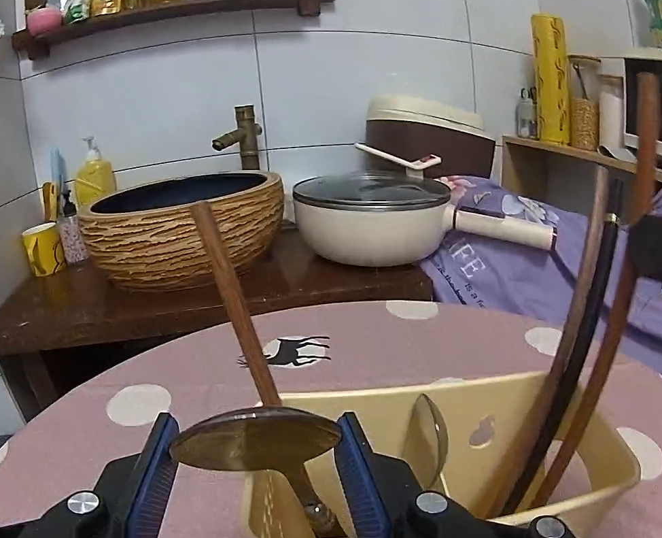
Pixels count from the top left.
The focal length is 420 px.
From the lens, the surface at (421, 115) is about 832 mm away.
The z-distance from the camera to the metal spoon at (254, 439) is 102 mm.
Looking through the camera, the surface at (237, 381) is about 420 mm away.
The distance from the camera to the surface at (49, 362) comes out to 580 mm.
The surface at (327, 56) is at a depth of 950 mm.
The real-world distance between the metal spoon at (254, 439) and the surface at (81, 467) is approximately 297 mm.
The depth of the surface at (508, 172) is 1162 mm.
